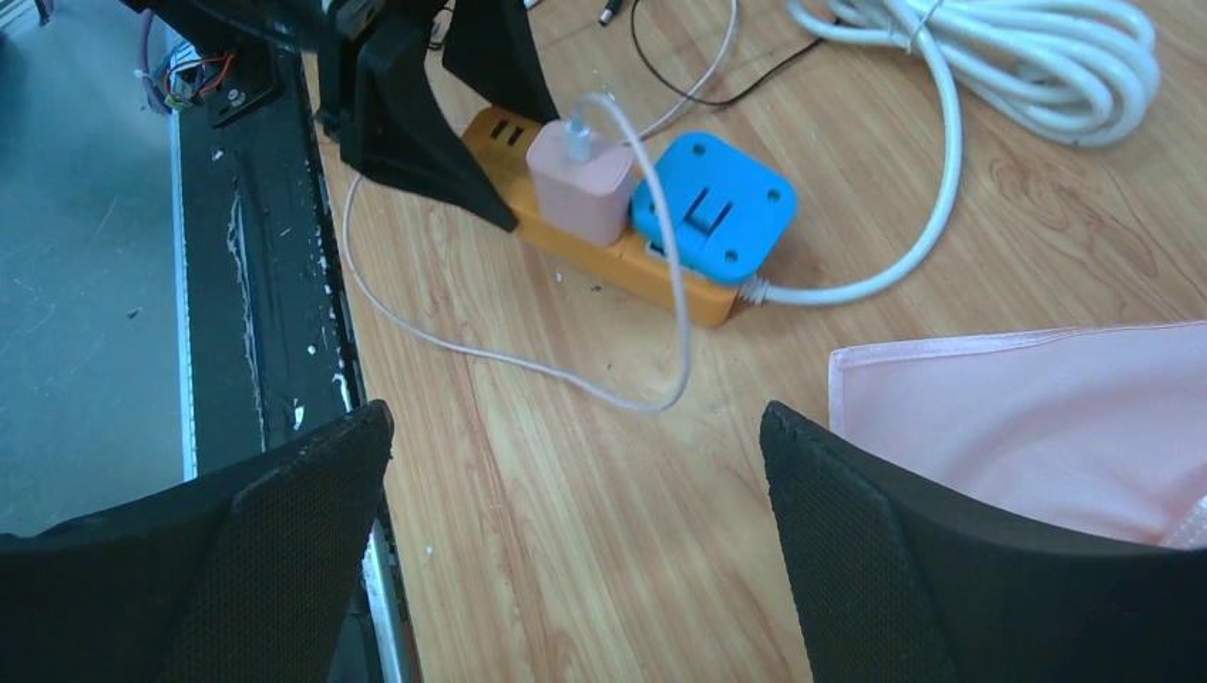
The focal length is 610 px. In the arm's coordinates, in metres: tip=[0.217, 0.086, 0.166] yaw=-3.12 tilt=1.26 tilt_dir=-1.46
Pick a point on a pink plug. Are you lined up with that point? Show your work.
Pink plug: at (584, 188)
Spot straight below the gripper: (681, 496)
Error right in the picture ≈ -0.018 m
Error up in the picture ≈ 0.111 m
Picture right, in the arm's axes = (cos(yaw), sin(yaw)) = (cos(-3.12), sin(-3.12)) = (-1.000, -0.022)
Picture up, in the arm's axes = (-sin(yaw), cos(yaw)) = (0.022, -1.000)
Move = error right * picture right + error up * picture up = -0.018 * (-1.000, -0.022) + 0.111 * (0.022, -1.000) = (0.020, -0.111) m
Target = tip + move = (0.217, 0.086) + (0.020, -0.111) = (0.237, -0.025) m
Length of the move = sqrt(0.020^2 + (-0.111)^2) = 0.113 m
Lined up (within 0.02 m)? 0.113 >= 0.02, so no
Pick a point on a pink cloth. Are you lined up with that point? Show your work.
Pink cloth: at (1049, 420)
Spot straight below the gripper: (681, 496)
Error right in the picture ≈ 0.154 m
Error up in the picture ≈ 0.023 m
Picture right, in the arm's axes = (cos(yaw), sin(yaw)) = (cos(-3.12), sin(-3.12)) = (-1.000, -0.022)
Picture up, in the arm's axes = (-sin(yaw), cos(yaw)) = (0.022, -1.000)
Move = error right * picture right + error up * picture up = 0.154 * (-1.000, -0.022) + 0.023 * (0.022, -1.000) = (-0.153, -0.026) m
Target = tip + move = (0.217, 0.086) + (-0.153, -0.026) = (0.064, 0.060) m
Length of the move = sqrt((-0.153)^2 + (-0.026)^2) = 0.155 m
Lined up (within 0.02 m)? 0.155 >= 0.02, so no
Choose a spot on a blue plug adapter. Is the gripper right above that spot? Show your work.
Blue plug adapter: at (730, 199)
Spot straight below the gripper: (681, 496)
Error right in the picture ≈ 0.038 m
Error up in the picture ≈ 0.114 m
Picture right, in the arm's axes = (cos(yaw), sin(yaw)) = (cos(-3.12), sin(-3.12)) = (-1.000, -0.022)
Picture up, in the arm's axes = (-sin(yaw), cos(yaw)) = (0.022, -1.000)
Move = error right * picture right + error up * picture up = 0.038 * (-1.000, -0.022) + 0.114 * (0.022, -1.000) = (-0.035, -0.115) m
Target = tip + move = (0.217, 0.086) + (-0.035, -0.115) = (0.182, -0.029) m
Length of the move = sqrt((-0.035)^2 + (-0.115)^2) = 0.120 m
Lined up (within 0.02 m)? 0.120 >= 0.02, so no
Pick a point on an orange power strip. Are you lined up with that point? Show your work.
Orange power strip: at (622, 262)
Spot straight below the gripper: (681, 496)
Error right in the picture ≈ -0.014 m
Error up in the picture ≈ 0.101 m
Picture right, in the arm's axes = (cos(yaw), sin(yaw)) = (cos(-3.12), sin(-3.12)) = (-1.000, -0.022)
Picture up, in the arm's axes = (-sin(yaw), cos(yaw)) = (0.022, -1.000)
Move = error right * picture right + error up * picture up = -0.014 * (-1.000, -0.022) + 0.101 * (0.022, -1.000) = (0.016, -0.101) m
Target = tip + move = (0.217, 0.086) + (0.016, -0.101) = (0.233, -0.015) m
Length of the move = sqrt(0.016^2 + (-0.101)^2) = 0.102 m
Lined up (within 0.02 m)? 0.102 >= 0.02, so no
